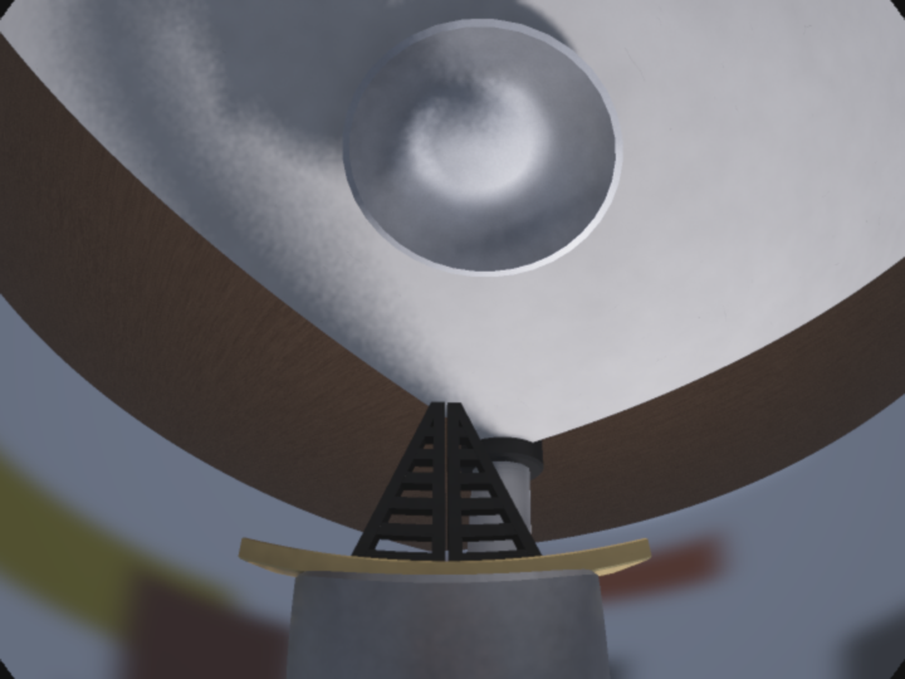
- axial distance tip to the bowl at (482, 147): 9.1 centimetres
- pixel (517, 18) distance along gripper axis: 9.2 centimetres
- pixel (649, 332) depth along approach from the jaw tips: 8.7 centimetres
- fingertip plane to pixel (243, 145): 10.7 centimetres
